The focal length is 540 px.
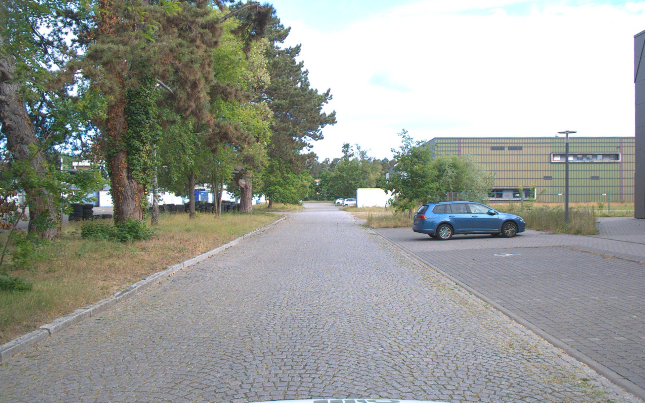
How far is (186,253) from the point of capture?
14566 millimetres

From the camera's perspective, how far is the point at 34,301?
7.33 metres

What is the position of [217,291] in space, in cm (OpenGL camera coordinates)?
(-190, -153, -932)

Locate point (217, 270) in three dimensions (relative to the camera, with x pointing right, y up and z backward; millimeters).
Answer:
(-2431, -1522, -12009)

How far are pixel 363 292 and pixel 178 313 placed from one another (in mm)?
3123

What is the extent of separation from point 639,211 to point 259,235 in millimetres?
21264

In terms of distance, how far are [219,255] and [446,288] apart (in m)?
8.24

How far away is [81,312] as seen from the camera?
24.6 feet

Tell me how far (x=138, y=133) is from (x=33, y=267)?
6055mm

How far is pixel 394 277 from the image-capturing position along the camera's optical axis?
1118 centimetres

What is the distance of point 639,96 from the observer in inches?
1199

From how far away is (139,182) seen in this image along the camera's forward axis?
52.1 ft

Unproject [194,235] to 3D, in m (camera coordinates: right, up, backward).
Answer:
(-4.29, -1.14, -17.42)

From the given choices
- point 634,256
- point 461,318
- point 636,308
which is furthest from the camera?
point 634,256

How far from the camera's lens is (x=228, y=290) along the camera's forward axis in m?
9.45

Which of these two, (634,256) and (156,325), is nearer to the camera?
(156,325)

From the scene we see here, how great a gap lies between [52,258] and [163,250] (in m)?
3.46

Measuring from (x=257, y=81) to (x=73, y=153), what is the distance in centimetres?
1243

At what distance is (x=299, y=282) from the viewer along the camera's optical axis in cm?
1024

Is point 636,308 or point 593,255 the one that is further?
point 593,255

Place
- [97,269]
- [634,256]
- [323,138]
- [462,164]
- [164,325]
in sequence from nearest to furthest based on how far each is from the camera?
1. [164,325]
2. [97,269]
3. [634,256]
4. [323,138]
5. [462,164]

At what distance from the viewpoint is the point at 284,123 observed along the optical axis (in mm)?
37503
